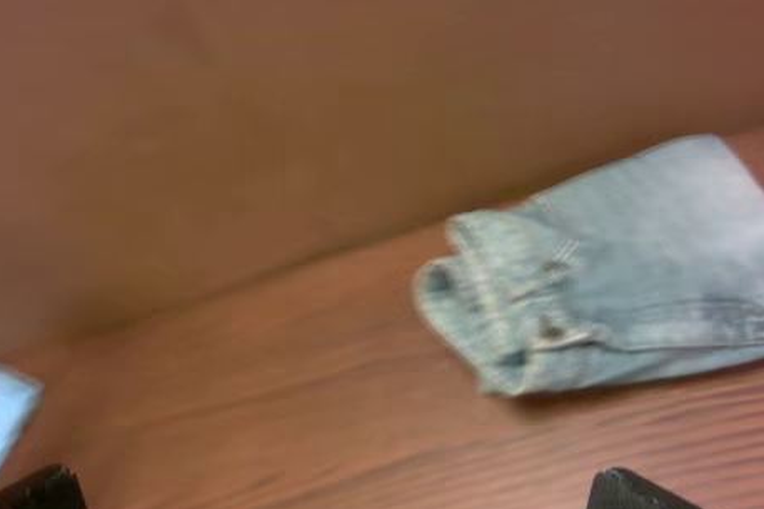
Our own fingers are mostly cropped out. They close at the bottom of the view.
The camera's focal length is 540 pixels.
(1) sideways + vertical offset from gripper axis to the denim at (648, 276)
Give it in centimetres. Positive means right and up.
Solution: [24.5, -9.0]
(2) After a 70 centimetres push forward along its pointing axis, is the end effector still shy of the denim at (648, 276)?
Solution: no
